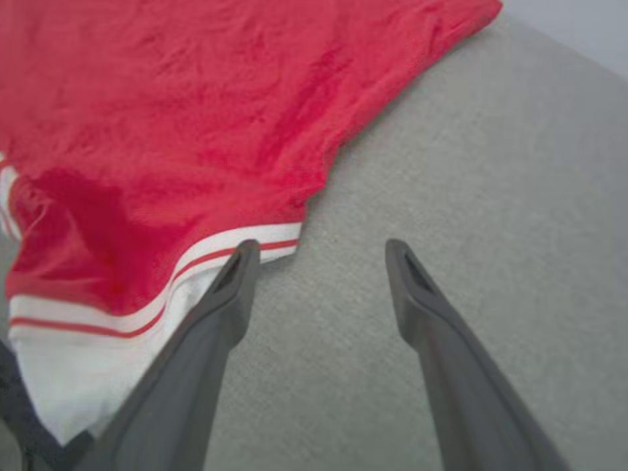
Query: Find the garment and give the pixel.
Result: (162, 95)
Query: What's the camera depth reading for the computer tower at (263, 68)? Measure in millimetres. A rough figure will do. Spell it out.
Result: not in frame
